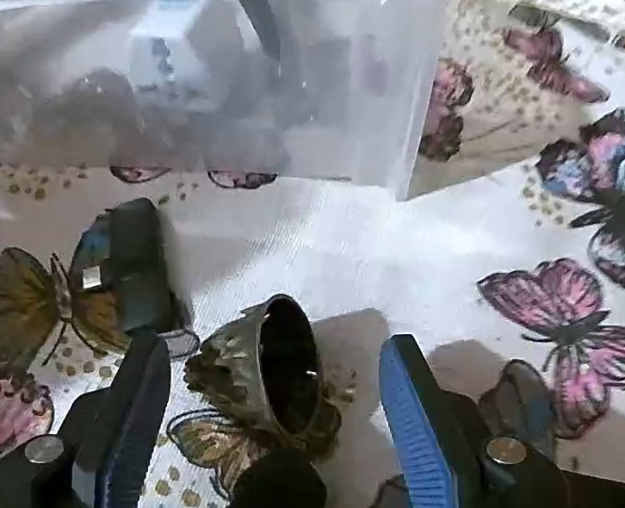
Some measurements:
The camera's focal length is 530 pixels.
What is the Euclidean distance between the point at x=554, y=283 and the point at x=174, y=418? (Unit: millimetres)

116 mm

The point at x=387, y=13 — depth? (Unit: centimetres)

11.4 cm

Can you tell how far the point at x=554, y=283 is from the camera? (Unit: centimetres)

15.1 cm

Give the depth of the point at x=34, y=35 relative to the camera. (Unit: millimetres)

125 mm

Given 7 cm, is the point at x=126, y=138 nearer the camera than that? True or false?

false

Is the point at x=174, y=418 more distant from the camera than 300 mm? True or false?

false

